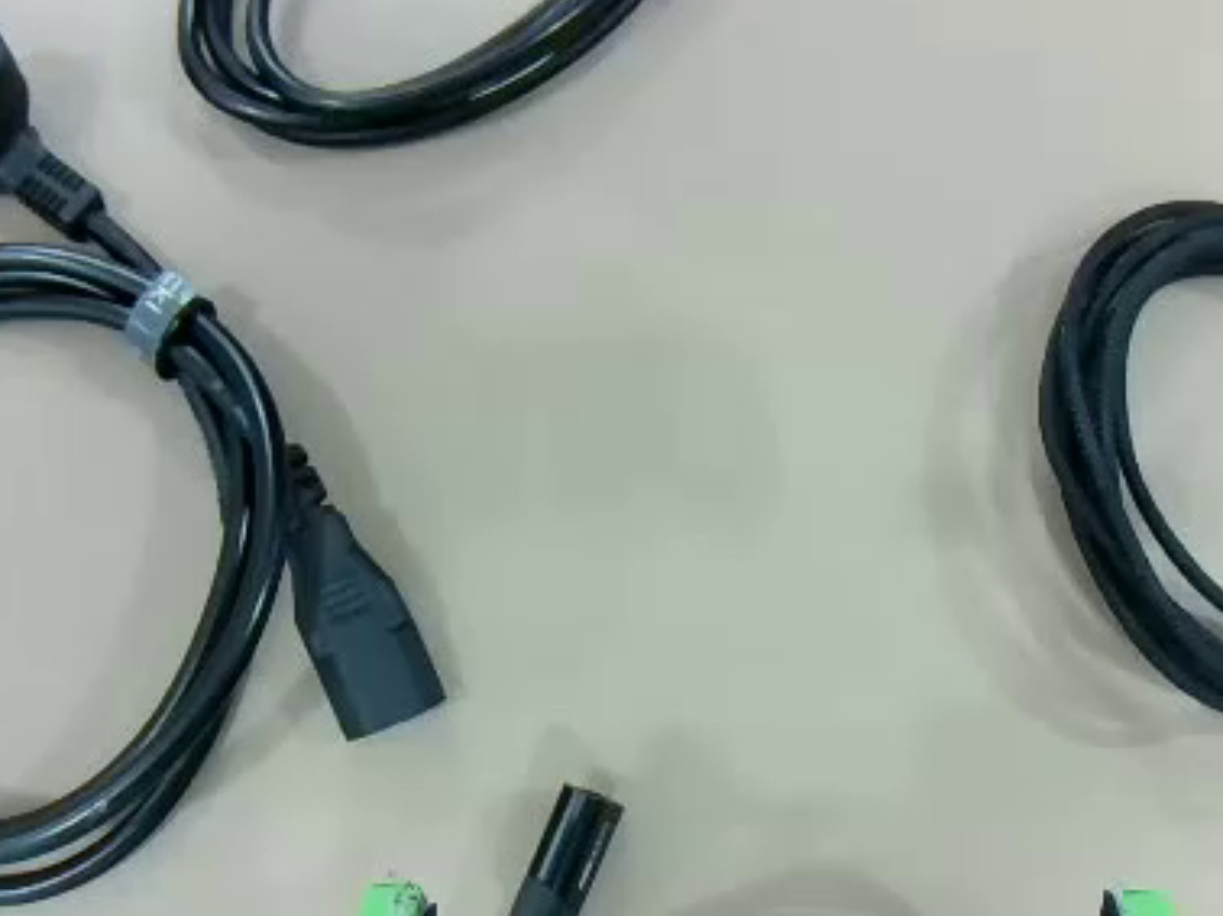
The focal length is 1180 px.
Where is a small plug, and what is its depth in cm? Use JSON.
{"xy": [380, 678], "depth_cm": 23.3}
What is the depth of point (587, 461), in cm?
26.2
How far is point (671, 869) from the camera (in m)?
0.25
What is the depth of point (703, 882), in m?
0.25
